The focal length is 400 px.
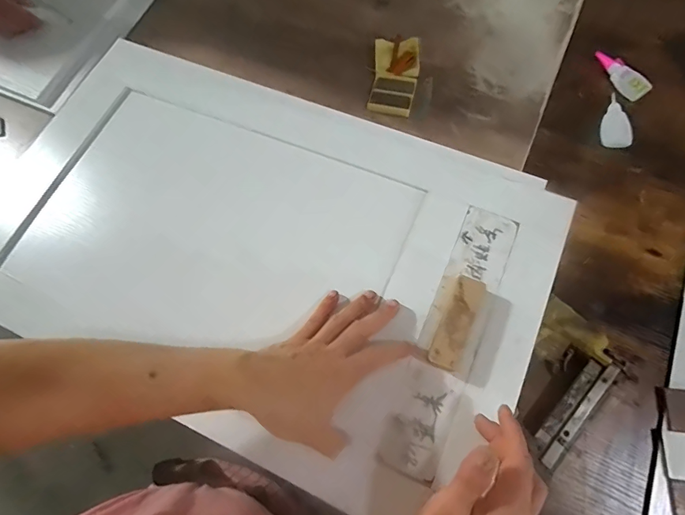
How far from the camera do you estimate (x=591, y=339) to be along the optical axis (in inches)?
20.00

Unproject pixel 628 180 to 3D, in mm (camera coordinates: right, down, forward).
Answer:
(429, -116, 595)

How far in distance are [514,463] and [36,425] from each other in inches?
13.76

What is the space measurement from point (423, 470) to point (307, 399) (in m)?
0.130

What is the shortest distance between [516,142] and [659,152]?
0.677 feet

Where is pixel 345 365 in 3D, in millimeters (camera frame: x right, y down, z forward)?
(3, 98, 361)

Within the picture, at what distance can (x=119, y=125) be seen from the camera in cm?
53.7

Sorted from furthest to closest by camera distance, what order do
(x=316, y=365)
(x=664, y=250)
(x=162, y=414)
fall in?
1. (x=664, y=250)
2. (x=316, y=365)
3. (x=162, y=414)

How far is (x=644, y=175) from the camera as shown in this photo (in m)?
0.593

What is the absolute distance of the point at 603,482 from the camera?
47.8 cm

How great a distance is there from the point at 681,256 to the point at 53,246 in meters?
0.857

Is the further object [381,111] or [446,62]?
[446,62]

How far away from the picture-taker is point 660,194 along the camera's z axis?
0.583 m

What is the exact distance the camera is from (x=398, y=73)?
70.4 centimetres

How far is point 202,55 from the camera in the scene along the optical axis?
0.690 metres

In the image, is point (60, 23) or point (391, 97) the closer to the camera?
point (391, 97)

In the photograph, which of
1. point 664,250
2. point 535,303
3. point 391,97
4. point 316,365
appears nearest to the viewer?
point 316,365

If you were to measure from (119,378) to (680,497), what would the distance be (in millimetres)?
599

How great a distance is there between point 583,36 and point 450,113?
0.269 meters

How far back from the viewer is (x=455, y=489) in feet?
1.020

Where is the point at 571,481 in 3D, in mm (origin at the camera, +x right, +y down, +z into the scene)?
(284, 278, 492)

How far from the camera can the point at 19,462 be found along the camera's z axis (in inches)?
45.32

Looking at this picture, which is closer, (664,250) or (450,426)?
(450,426)
